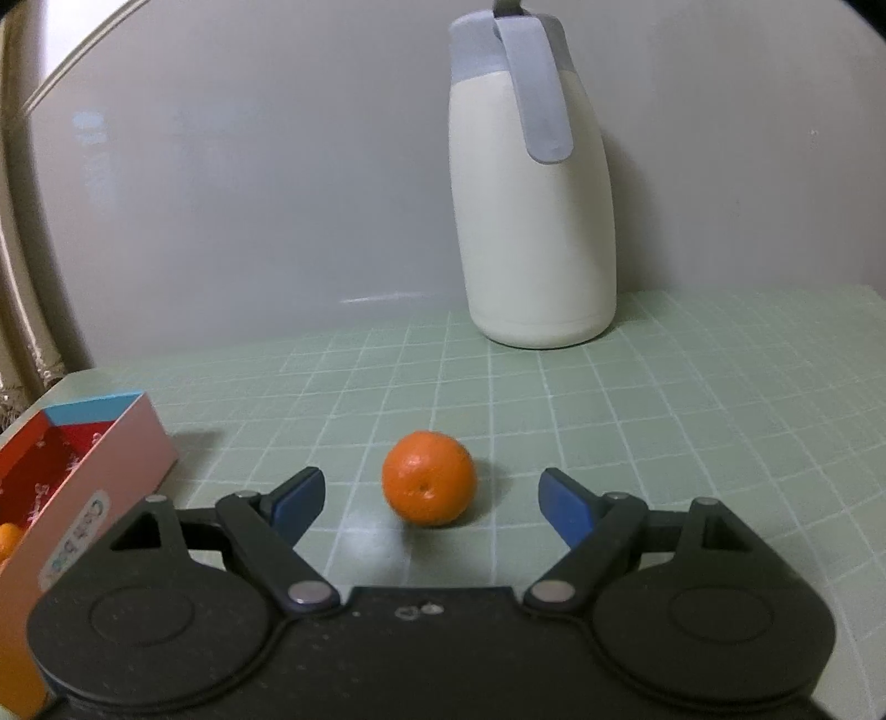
> is the loose orange at (429,485) over 2.5cm wide
yes
> How far is it from the tall white jug at (535,183) over to the loose orange at (429,485), in cm?
20.1cm
> Which of these two is further from the camera: the loose orange at (429,485), the tall white jug at (535,183)?
the tall white jug
